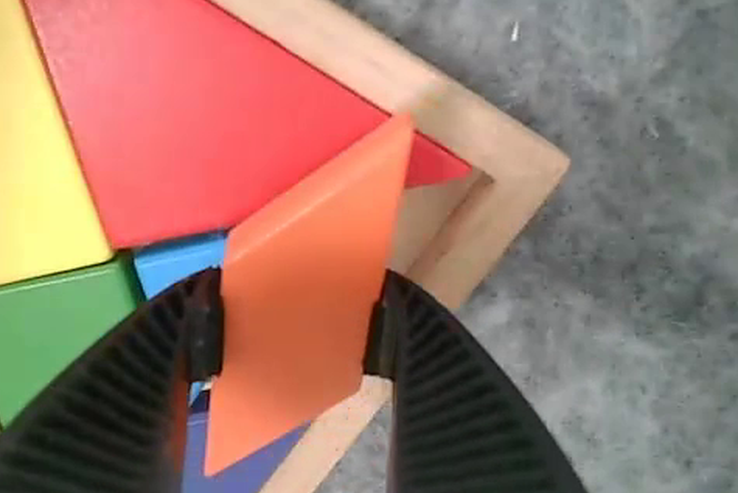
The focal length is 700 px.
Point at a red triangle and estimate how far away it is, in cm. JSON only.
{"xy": [191, 90], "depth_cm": 12.2}
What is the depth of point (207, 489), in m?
0.150
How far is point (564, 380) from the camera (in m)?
0.149
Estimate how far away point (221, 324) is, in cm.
11.5
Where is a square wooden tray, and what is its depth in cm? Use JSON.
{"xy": [515, 179], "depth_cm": 12.6}
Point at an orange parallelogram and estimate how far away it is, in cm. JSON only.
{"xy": [322, 232], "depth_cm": 11.3}
